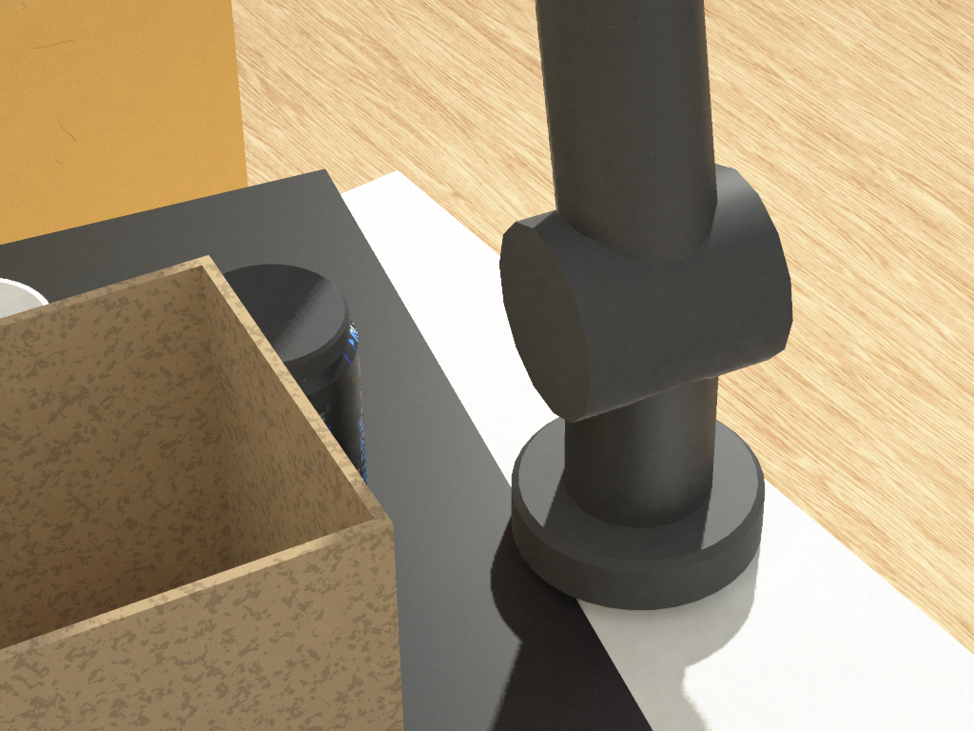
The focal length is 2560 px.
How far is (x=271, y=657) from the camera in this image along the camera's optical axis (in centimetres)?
105.0

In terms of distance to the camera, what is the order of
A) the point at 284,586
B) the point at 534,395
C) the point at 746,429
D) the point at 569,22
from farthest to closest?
the point at 746,429 > the point at 534,395 > the point at 569,22 > the point at 284,586

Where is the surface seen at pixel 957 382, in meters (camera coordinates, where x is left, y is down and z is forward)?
(-0.498, 0.018, 2.711)

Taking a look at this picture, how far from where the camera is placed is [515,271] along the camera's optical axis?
1.25m

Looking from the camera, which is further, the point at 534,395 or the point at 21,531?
the point at 534,395

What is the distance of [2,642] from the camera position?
1.25 metres

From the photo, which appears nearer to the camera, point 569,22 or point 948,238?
point 569,22

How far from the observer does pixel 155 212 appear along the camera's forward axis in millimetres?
1568

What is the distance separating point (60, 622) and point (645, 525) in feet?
0.97

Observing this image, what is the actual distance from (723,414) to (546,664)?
4.666 ft

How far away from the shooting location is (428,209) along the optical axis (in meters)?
1.57

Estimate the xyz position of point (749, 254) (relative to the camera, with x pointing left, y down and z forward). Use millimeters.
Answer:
(-124, -52, 1213)

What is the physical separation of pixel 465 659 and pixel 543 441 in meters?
0.14

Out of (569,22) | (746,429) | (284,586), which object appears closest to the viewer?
(284,586)

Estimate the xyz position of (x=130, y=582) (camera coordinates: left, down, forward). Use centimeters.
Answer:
(17.6, 10.7, 126.5)

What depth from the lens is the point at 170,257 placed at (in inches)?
60.37

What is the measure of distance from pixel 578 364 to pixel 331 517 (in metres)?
0.17

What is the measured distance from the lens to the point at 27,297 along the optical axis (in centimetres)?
133.1

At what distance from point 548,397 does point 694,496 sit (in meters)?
0.10

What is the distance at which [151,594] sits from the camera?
127.6 cm

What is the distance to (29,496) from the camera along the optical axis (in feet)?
3.94

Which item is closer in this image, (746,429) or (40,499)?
(40,499)

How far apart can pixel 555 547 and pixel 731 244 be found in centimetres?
18.9
